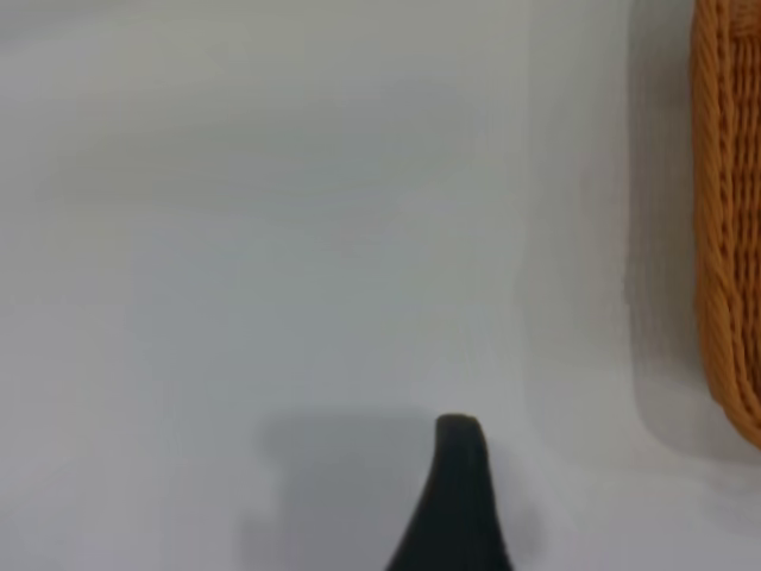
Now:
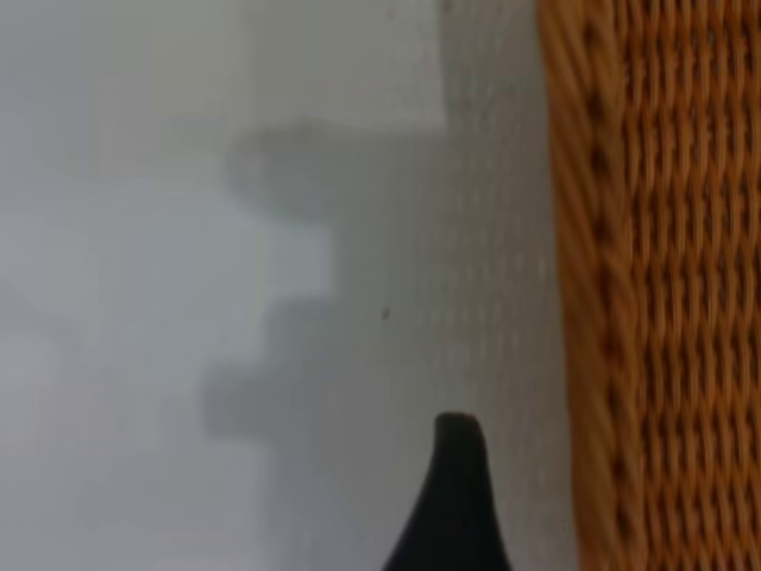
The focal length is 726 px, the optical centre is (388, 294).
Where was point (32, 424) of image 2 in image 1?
[386, 207]
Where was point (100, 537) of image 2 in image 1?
[410, 276]
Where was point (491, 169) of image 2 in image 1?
[666, 118]
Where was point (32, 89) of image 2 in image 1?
[425, 43]
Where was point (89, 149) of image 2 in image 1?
[448, 75]
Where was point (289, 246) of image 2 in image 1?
[545, 140]
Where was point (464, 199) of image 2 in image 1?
[648, 131]
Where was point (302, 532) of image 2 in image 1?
[527, 296]
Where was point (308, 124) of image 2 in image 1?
[567, 81]
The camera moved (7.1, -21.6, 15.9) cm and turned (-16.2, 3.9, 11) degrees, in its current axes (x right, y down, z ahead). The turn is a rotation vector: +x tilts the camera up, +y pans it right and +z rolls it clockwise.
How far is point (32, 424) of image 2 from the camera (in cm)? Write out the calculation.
Match in image 1: (386, 207)
Lens distortion: small
Corrected for the turn = (386, 207) rotated by (16.2, -3.9, -11) degrees = (296, -7)
Disparity in y = -7 - 424 = -431 px
Pixels from centre = -7 - 294 = -301 px
Depth = (focal length × move down - pixels from centre × move ahead) / disparity = (726 × (-21.6) - (-301) × 15.9) / (-431) = (-15681.6 - (-4785.9)) / (-431) = -10895.7 / (-431) = 25.3 cm
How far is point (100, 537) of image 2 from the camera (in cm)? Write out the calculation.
Match in image 1: (410, 276)
Lens distortion: small
Corrected for the turn = (410, 276) rotated by (16.2, -3.9, -11) degrees = (336, 65)
Disparity in y = 65 - 537 = -472 px
Pixels from centre = 65 - 294 = -229 px
Depth = (focal length × move down - pixels from centre × move ahead) / disparity = (726 × (-21.6) - (-229) × 15.9) / (-472) = (-15681.6 - (-3641.1)) / (-472) = -12040.5 / (-472) = 25.5 cm
